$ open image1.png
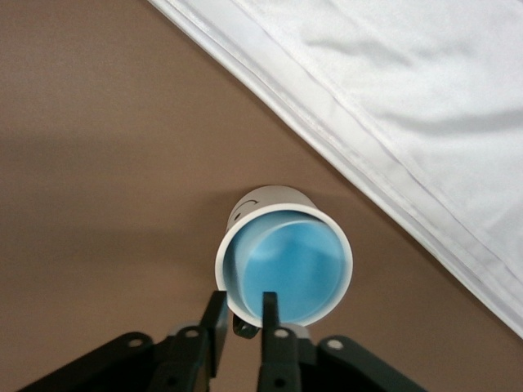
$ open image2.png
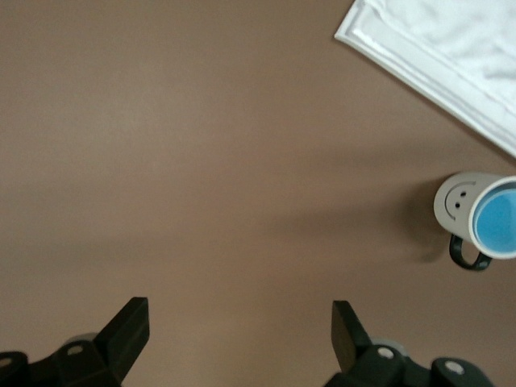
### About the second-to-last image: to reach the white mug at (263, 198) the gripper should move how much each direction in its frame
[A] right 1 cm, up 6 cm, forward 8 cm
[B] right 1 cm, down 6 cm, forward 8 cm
A

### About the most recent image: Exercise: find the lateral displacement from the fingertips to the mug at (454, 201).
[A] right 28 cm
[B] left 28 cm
A

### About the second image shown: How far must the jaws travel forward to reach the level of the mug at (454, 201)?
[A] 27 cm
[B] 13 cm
A

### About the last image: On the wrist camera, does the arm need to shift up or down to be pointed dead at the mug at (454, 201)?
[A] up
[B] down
A

